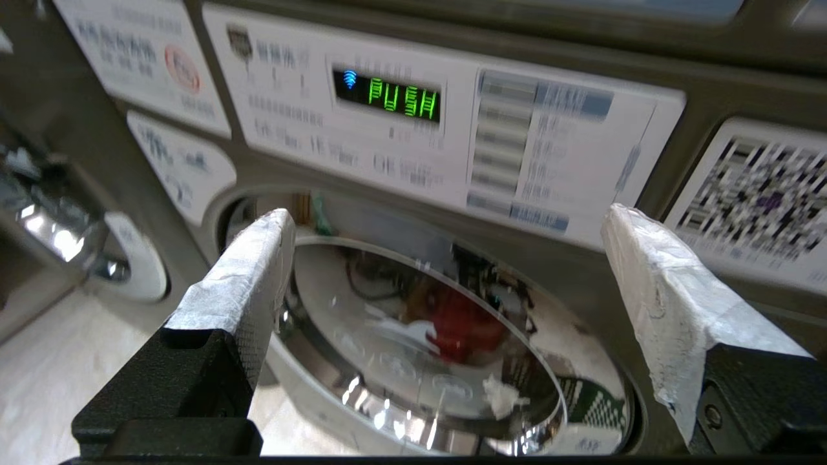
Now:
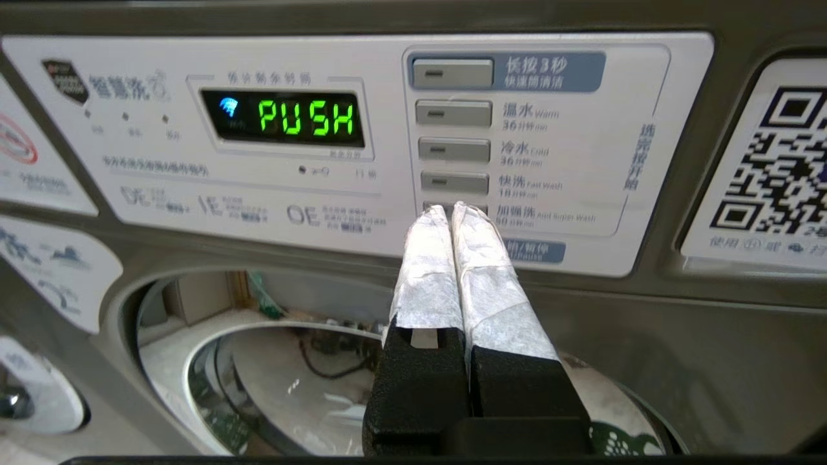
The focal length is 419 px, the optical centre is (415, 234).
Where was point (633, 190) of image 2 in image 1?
[620, 191]
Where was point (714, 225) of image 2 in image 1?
[678, 228]
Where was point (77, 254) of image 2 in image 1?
[205, 161]
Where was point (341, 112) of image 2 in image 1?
[427, 98]
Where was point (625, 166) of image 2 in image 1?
[616, 173]
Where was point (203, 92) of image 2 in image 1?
[333, 66]
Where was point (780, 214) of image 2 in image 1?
[727, 226]
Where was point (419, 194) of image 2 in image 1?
[471, 166]
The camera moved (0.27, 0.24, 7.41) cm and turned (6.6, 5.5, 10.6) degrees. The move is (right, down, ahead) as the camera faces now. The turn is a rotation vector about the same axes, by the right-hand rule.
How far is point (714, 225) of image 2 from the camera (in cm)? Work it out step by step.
Match in image 1: (678, 228)
Lens distortion: small
Without the rotation = (678, 228) rotated by (-6.6, -5.5, -10.6) degrees = (624, 233)
Disparity in x = 624 - 714 = -90 px
Pixels from centre = 624 - 415 = 209 px
Depth = (focal length · move right - pixels from centre · move ahead) / disparity = (419 · 0.27 - 209 · 7.41) / (-90) = (113.13 - 1548.69) / (-90) = -1435.56 / (-90) = 16.0 cm
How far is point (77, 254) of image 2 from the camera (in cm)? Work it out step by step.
Match in image 1: (205, 161)
Lens distortion: small
Without the rotation = (205, 161) rotated by (-6.6, -5.5, -10.6) degrees = (148, 252)
Disparity in x = 148 - 77 = 71 px
Pixels from centre = 148 - 415 = -267 px
Depth = (focal length · move right - pixels from centre · move ahead) / disparity = (419 · 0.27 - (-267) · 7.41) / 71 = (113.13 - (-1978.47)) / 71 = 2091.6 / 71 = 29.5 cm
